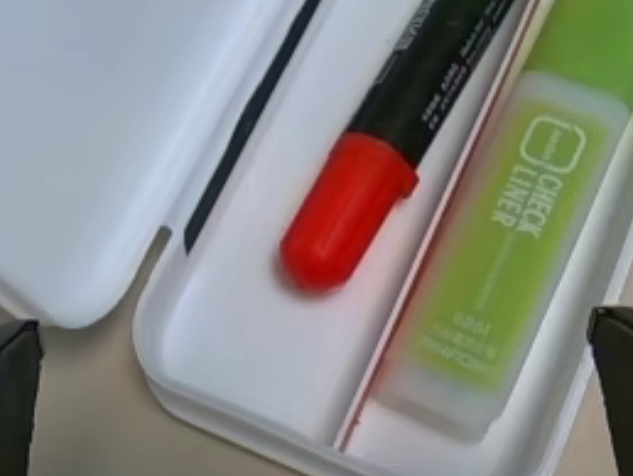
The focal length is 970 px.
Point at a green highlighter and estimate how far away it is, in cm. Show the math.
Pixel: (531, 185)
Edge pixels: (471, 169), (586, 219)
Span in the image = sqrt((586 - 471)**2 + (219 - 169)**2) = 125 px
True span ~ 2.5 cm
Distance = focal length * true span / span in the image = 970 * 2.5 / 125 = 19.4 cm
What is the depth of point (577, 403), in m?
0.19
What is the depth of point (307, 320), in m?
0.20
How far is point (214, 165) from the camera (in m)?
0.21
